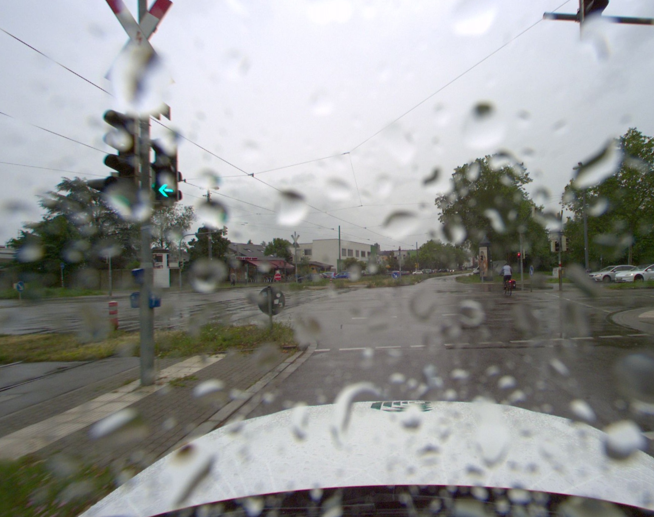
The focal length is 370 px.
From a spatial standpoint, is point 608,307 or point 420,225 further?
point 420,225

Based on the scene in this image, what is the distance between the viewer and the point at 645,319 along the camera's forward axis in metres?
8.43

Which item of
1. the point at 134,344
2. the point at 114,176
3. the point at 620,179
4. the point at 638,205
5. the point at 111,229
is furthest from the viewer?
the point at 111,229

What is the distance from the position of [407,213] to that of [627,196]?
20.7m

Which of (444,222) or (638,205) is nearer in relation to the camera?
(638,205)

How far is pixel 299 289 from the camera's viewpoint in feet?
105

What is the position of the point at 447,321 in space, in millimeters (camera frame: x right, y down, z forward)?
(3429, 1750, 9824)

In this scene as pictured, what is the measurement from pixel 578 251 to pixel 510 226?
21738 millimetres

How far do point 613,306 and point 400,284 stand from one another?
20.1 meters

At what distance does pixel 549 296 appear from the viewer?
15.5 m

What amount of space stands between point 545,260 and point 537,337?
2736 inches

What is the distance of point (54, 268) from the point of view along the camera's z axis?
147 feet

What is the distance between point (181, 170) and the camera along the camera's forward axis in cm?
567

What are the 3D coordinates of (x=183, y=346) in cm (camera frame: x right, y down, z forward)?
(-266, 169, 778)

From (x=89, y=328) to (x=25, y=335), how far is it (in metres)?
1.88

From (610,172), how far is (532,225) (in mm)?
12182

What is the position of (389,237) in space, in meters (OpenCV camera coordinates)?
(5.67, -1.85, 31.75)

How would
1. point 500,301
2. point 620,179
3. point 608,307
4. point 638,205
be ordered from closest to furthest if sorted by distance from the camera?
point 608,307 → point 500,301 → point 620,179 → point 638,205

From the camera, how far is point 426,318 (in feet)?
35.7

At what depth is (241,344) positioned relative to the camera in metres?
7.56

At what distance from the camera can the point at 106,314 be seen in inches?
428

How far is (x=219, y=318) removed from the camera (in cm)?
988

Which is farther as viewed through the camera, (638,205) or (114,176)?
(638,205)
